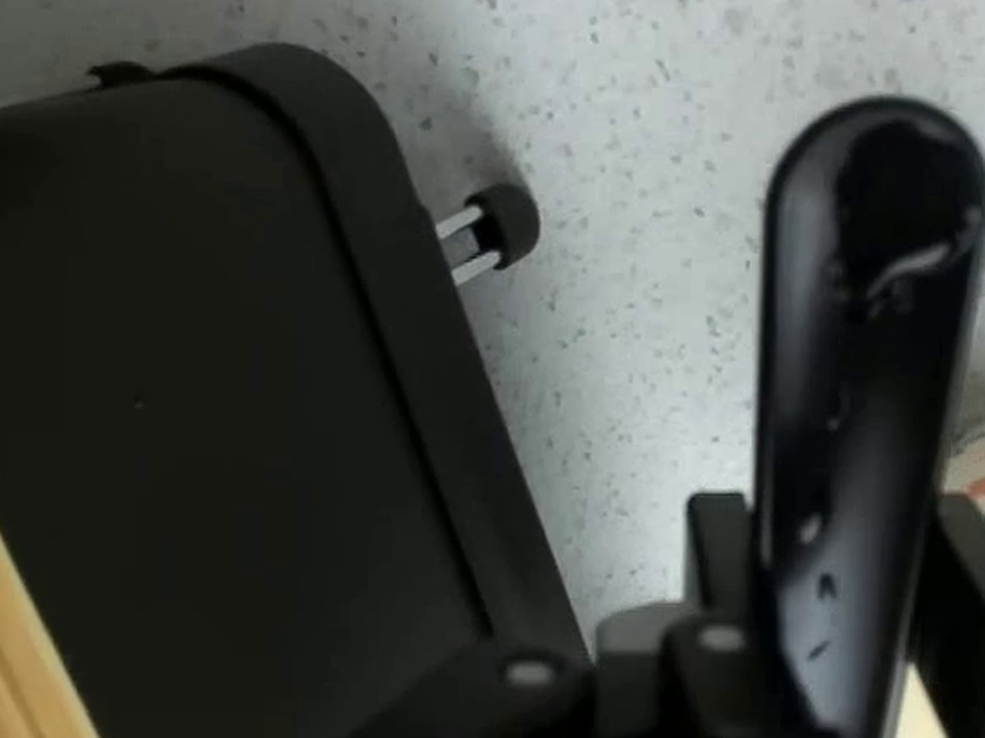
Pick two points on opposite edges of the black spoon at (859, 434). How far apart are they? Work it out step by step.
Actual span ≈ 1.9 cm
Edges: (760, 415), (939, 450)
Span in pixels = √((939 − 760)² + (450 − 415)²) = 182 px
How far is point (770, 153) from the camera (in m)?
0.31
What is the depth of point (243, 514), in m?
0.23
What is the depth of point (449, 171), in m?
0.35
